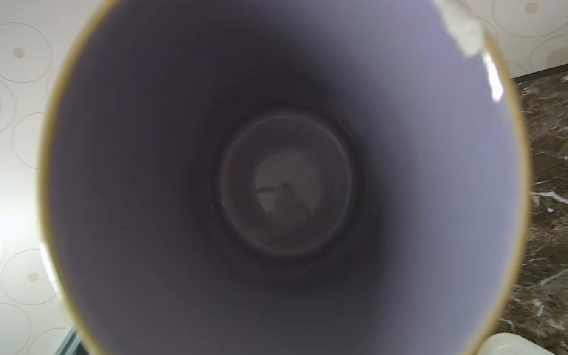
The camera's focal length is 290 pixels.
Less than 80 cm between the lens and pixel (540, 182)? Answer yes or no.
Yes
Which would the camera see as farther away: pixel (559, 80) or pixel (4, 90)?
pixel (4, 90)
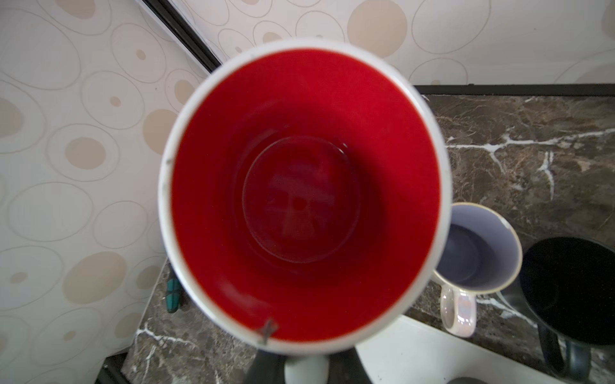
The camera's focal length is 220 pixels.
Less than 30 cm between the lens and pixel (130, 201)? Answer yes or no.
No
Which would the camera see as farther away: pixel (407, 47) or pixel (556, 136)?
pixel (407, 47)
